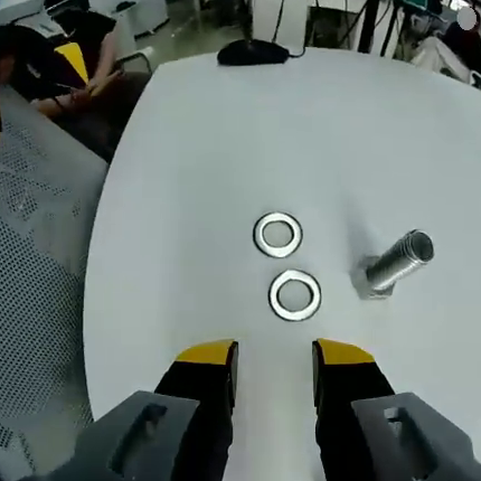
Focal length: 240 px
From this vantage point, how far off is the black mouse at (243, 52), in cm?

around 28.5 centimetres

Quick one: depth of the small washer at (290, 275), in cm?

around 16.3 centimetres

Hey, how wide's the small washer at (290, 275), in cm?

around 3.5 centimetres

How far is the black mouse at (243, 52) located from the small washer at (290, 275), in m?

around 0.343 metres

